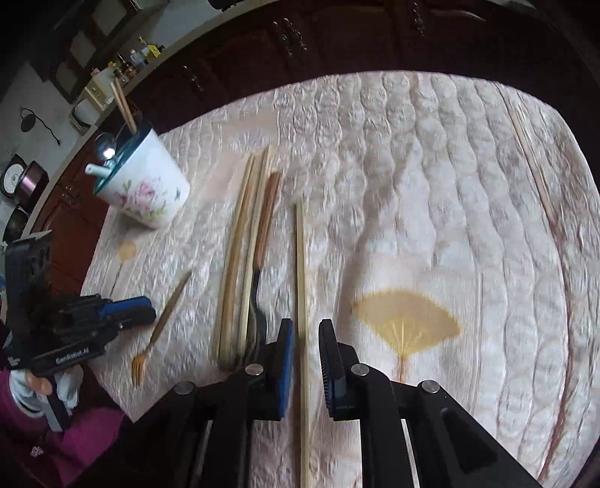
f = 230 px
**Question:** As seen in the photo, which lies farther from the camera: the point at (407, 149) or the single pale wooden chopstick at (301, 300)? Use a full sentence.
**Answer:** Comparing the single pale wooden chopstick at (301, 300) and the point at (407, 149), the more distant object is the point at (407, 149).

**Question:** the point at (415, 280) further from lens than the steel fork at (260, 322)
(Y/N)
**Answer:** N

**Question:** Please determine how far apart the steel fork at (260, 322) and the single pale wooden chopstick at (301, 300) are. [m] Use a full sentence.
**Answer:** From the steel fork at (260, 322) to the single pale wooden chopstick at (301, 300) it is 0.03 m.

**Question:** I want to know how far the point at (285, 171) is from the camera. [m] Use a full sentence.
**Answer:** Measured from the camera, the point at (285, 171) is 0.23 m away.

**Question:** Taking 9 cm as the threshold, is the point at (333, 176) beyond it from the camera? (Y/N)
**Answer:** Y

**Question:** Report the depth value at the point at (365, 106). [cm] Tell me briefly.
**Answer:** The depth of the point at (365, 106) is 21 cm.

